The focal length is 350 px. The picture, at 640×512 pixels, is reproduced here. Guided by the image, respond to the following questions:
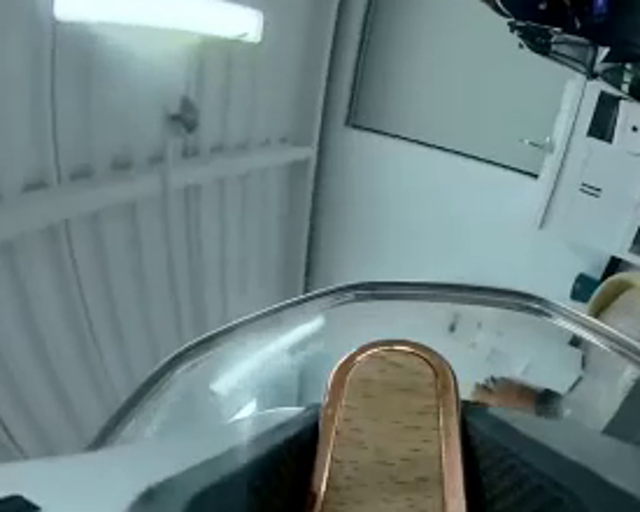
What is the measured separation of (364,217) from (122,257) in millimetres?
1979

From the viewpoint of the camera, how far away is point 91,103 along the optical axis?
160.6 cm

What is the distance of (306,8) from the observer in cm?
249.6

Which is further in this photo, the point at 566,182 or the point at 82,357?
the point at 82,357

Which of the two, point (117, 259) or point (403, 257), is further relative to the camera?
point (403, 257)

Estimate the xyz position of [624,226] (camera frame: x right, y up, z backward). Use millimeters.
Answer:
(1782, 157, -1582)

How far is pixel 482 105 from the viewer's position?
2.330 m

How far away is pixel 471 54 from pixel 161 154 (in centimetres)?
229.1

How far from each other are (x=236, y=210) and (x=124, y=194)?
1.081m

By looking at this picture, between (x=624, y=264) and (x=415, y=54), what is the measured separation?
233.3cm

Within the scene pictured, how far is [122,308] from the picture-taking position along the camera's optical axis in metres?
2.195

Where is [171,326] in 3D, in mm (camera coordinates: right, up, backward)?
(-1125, -530, -2626)

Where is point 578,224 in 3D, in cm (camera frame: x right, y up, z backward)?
(154.2, 17.9, -174.4)

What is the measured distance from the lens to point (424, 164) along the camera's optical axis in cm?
271.3

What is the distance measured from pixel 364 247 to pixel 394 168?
80.9 cm

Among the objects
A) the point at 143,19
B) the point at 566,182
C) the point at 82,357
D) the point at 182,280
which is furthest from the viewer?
the point at 182,280

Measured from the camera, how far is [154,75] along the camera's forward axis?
71.59 inches

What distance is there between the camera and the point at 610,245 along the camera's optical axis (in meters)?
1.664

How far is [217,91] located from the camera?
2228mm

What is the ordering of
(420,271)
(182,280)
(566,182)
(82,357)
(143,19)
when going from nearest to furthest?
(143,19)
(566,182)
(82,357)
(182,280)
(420,271)

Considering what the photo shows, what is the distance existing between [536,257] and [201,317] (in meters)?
2.719

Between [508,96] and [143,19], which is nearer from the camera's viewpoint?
[143,19]

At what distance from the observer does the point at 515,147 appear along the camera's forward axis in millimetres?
2285
